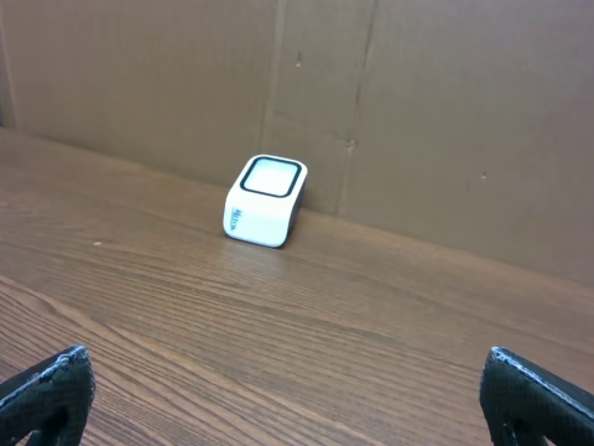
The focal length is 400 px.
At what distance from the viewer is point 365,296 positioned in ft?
1.51

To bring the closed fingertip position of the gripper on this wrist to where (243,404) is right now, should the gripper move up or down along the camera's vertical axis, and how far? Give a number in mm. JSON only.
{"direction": "down", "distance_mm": 105}

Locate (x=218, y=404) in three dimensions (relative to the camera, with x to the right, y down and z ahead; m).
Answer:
(-0.060, 0.138, 0.303)

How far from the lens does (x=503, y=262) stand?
0.59m

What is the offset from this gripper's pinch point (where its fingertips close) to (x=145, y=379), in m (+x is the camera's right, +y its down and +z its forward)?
(-0.117, 0.090, 0.219)

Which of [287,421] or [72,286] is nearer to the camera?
[287,421]

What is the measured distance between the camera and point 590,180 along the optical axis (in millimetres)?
515

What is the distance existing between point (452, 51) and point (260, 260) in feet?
1.20

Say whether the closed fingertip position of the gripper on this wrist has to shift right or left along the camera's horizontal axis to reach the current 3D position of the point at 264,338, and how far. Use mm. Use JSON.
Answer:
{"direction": "left", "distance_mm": 28}

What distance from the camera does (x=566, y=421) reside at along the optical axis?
6.8 cm

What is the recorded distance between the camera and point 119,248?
48.3 centimetres

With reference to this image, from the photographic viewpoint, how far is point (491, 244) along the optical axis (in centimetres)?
58.6

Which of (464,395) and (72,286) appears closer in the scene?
(464,395)

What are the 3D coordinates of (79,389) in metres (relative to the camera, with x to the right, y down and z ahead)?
(-0.049, 0.038, 0.089)

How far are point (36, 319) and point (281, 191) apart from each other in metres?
0.31

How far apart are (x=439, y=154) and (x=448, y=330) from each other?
0.26 metres

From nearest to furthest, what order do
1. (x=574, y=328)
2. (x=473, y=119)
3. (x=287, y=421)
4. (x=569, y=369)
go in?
(x=287, y=421) → (x=569, y=369) → (x=574, y=328) → (x=473, y=119)

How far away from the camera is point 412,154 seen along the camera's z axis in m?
0.58

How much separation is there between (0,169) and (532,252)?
84.3 centimetres

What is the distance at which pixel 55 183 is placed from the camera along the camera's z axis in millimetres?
631

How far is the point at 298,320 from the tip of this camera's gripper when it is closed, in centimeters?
31.8

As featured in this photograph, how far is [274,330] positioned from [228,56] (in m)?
0.46

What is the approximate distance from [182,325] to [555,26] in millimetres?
536

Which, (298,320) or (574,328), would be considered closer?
(298,320)

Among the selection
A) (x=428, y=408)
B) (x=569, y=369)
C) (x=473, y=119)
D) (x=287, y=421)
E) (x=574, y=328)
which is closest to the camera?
(x=287, y=421)

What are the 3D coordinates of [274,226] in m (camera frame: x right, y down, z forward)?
(-0.030, 0.004, 0.522)

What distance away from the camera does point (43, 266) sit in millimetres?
428
